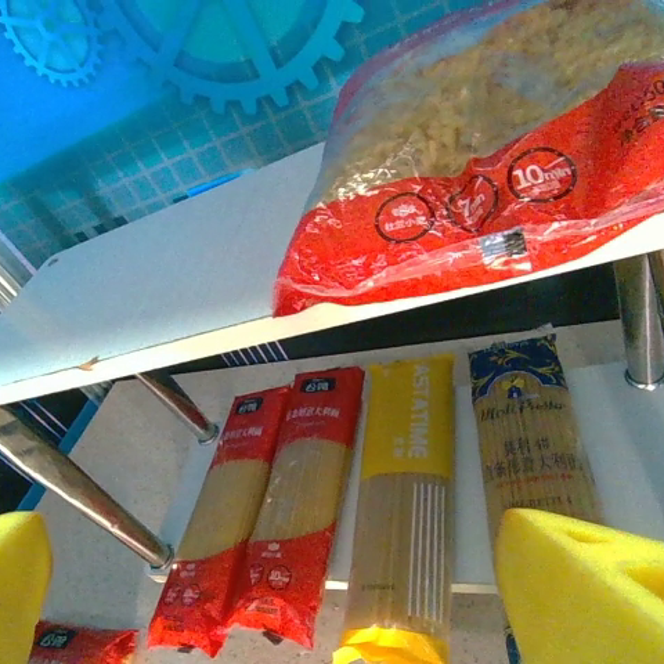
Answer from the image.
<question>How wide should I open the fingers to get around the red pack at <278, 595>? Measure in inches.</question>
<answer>2.9 in</answer>
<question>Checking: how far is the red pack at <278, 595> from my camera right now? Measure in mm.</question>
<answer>433 mm</answer>
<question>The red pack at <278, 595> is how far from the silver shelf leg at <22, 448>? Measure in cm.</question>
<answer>24.3 cm</answer>
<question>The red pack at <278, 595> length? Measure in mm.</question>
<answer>270 mm</answer>
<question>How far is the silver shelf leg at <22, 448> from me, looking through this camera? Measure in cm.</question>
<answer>45.2 cm</answer>
